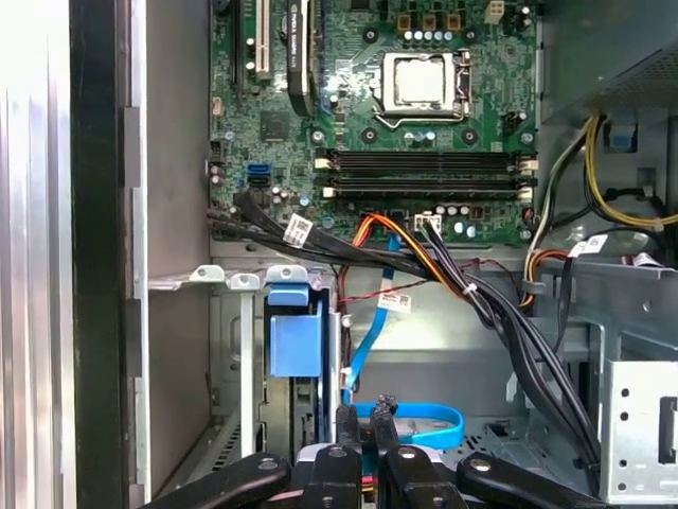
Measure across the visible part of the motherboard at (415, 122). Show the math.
Real span ≈ 24.3 cm
Edge pixels: (212, 122), (534, 122)
Apparent span = 534 − 212 = 322 px
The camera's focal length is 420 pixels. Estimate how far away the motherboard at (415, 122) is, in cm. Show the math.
Distance = focal length × real span / apparent span = 420 × 24.3 / 322 = 31.7 cm
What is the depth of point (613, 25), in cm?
23.6
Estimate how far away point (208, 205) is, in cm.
31.5
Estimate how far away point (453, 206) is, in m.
0.311
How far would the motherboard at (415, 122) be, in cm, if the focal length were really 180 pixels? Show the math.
Distance = focal length × real span / apparent span = 180 × 24.3 / 322 = 13.6 cm
